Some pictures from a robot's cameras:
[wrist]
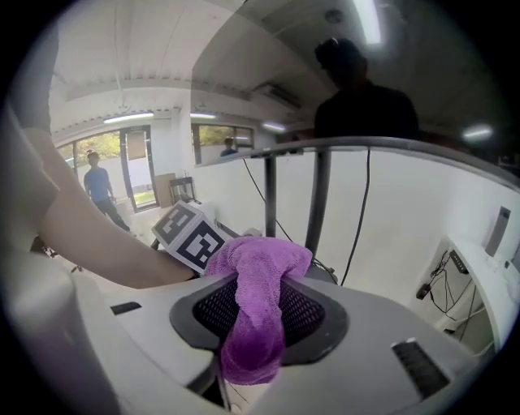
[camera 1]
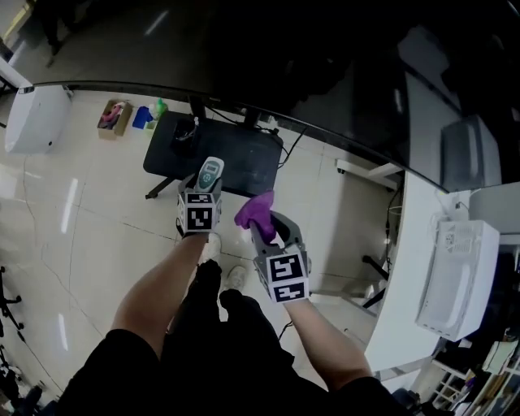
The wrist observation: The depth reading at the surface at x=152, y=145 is 2.6 m.
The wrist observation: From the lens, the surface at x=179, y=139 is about 2.7 m away.
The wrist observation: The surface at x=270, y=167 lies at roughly 0.5 m from the camera.
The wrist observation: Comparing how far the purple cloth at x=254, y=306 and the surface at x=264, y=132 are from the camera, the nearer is the purple cloth at x=254, y=306.
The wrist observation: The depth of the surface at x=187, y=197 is 2.8 m.
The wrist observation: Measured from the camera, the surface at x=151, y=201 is 2.9 m away.
